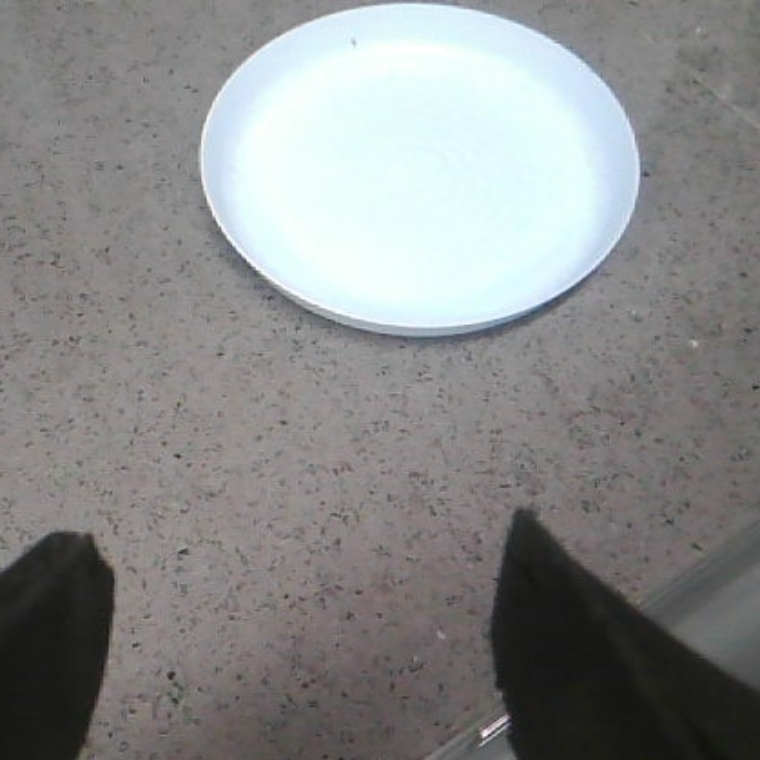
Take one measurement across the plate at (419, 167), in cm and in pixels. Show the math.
Actual size ≈ 18.1 cm
Opposite edges: (202, 169), (639, 169)
Apparent size = 639 - 202 = 437 px
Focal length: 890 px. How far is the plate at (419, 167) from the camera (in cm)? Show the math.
Depth = focal length · actual size / apparent size = 890 · 18.1 / 437 = 36.9 cm
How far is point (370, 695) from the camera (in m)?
0.28
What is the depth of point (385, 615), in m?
0.30
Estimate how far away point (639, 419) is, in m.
0.33
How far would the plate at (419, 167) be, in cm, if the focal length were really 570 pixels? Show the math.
Depth = focal length · actual size / apparent size = 570 · 18.1 / 437 = 23.6 cm
